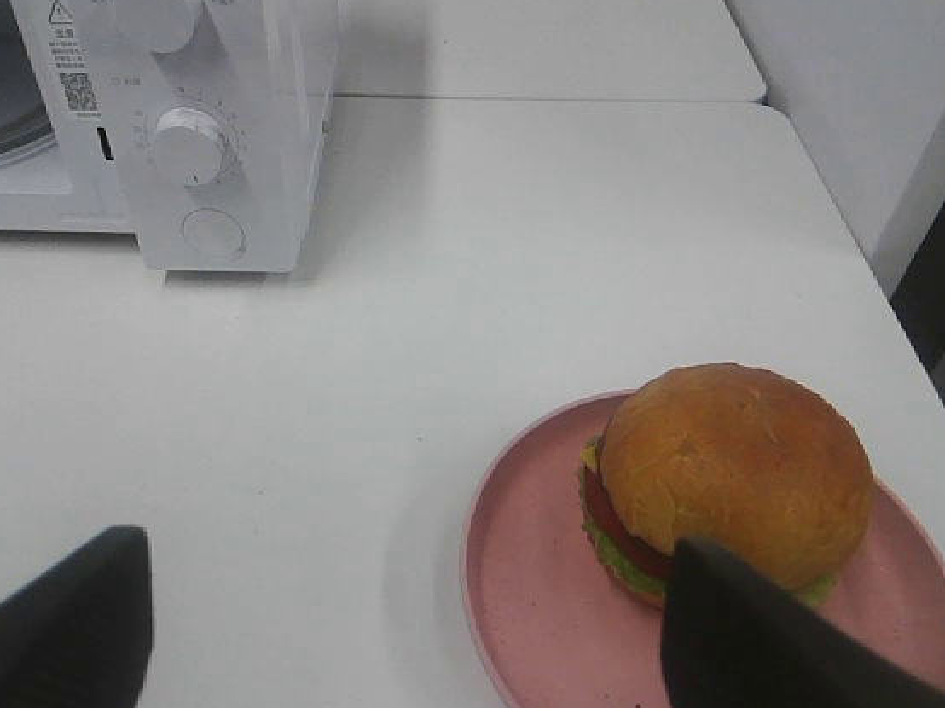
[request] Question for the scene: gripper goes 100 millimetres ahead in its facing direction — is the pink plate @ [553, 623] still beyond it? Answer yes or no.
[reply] Yes
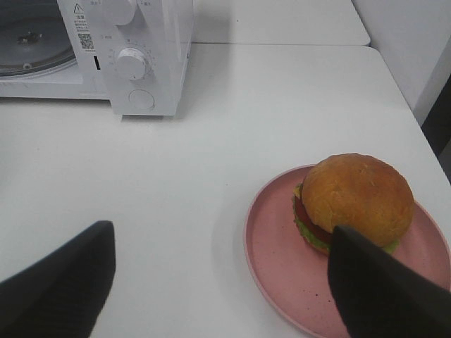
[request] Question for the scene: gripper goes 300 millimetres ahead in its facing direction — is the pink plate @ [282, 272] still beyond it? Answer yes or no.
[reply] No
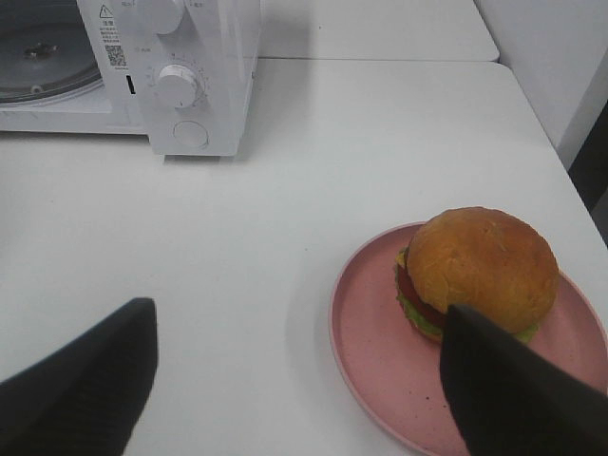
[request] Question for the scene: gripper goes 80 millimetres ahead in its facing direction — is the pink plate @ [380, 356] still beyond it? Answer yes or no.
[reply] Yes
